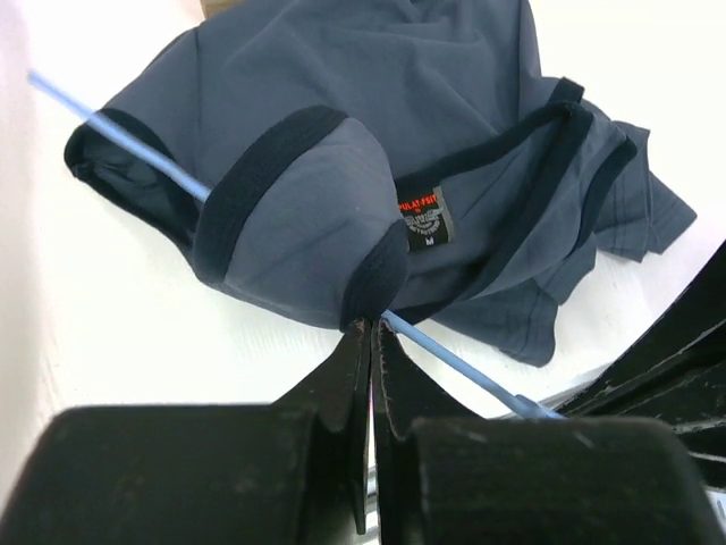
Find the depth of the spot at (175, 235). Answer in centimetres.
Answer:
around 29.2 centimetres
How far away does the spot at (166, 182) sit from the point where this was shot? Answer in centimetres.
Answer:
around 28.8 centimetres
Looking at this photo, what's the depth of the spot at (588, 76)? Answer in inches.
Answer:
around 15.2 inches
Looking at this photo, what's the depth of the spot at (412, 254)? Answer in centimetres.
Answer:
around 30.8 centimetres
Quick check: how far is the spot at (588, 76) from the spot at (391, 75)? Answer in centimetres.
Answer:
around 20.7 centimetres
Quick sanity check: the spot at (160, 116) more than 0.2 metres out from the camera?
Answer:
yes
